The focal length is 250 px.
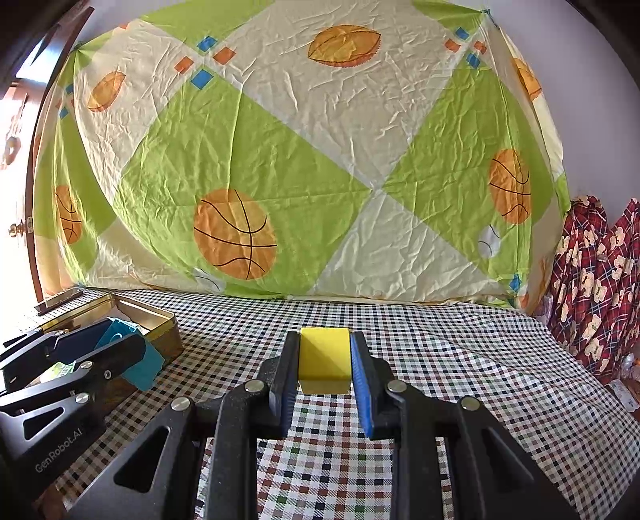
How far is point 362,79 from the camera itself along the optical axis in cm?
32.9

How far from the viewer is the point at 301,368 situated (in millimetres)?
108

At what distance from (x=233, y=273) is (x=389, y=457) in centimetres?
37.4

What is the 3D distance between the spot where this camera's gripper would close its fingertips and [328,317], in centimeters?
27.8

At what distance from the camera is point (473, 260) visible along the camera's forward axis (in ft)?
1.375

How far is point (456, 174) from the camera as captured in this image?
37.7 centimetres

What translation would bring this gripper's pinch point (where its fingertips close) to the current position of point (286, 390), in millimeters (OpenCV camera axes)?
(-14, 4, -49)

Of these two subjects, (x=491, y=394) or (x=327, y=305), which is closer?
(x=491, y=394)

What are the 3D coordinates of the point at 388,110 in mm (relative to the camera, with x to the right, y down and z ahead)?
(114, -286, 347)

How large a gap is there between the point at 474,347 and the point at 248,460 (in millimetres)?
364

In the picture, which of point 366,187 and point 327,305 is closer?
point 366,187

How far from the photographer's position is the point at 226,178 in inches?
14.57

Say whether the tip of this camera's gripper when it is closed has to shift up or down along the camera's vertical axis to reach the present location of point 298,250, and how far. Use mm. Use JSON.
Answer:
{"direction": "up", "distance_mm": 78}

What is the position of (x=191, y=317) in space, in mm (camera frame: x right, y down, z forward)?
(-226, 71, 375)

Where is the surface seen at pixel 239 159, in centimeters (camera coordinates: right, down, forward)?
(-14.0, -19.4, 36.3)

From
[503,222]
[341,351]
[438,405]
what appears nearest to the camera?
[438,405]

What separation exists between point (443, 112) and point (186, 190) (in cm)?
49.2

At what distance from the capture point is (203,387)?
22.6 cm

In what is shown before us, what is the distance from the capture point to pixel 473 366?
266 millimetres

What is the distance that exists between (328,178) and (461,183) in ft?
0.818

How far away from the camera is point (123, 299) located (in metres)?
0.310

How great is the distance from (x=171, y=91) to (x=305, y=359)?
53.2cm

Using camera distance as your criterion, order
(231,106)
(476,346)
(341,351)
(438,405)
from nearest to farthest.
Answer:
(438,405)
(341,351)
(476,346)
(231,106)

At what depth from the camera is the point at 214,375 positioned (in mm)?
247

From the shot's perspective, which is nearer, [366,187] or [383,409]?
[383,409]

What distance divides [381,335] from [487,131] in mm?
452

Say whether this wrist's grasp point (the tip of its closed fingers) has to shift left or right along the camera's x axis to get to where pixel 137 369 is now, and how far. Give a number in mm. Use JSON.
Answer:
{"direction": "left", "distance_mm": 121}
